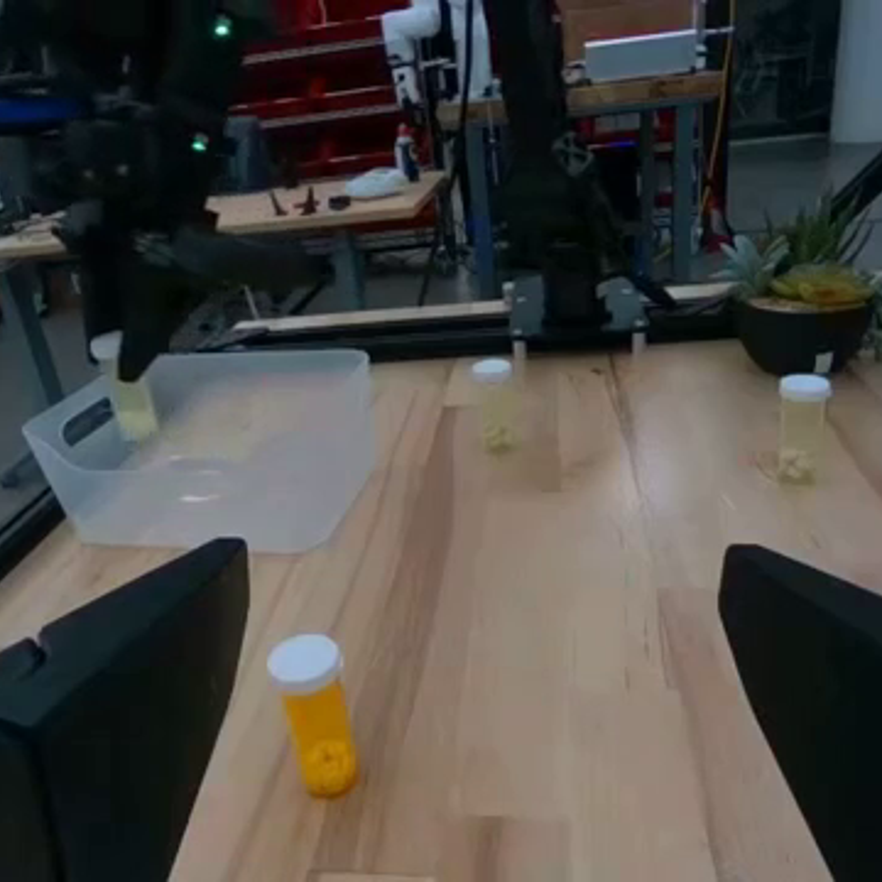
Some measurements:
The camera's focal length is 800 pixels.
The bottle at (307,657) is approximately 0.021 m in width.
